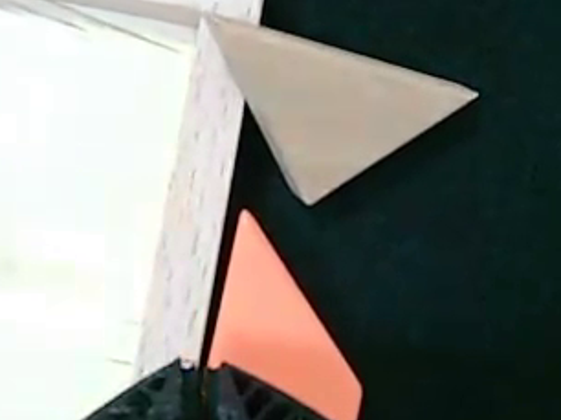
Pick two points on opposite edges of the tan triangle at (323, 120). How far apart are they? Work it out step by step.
True size: about 2.6 cm
Edge pixels: (301, 199), (344, 51)
Apparent size = sqrt((344 - 301)^2 + (199 - 51)^2) = 154 px
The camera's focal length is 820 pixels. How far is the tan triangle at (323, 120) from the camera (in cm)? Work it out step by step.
Depth = focal length * true size / apparent size = 820 * 2.6 / 154 = 13.8 cm
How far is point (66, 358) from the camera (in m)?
0.140
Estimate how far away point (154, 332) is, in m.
0.139
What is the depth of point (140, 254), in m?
0.141
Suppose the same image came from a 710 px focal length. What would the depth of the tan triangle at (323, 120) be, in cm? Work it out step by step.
Depth = focal length * true size / apparent size = 710 * 2.6 / 154 = 12.0 cm
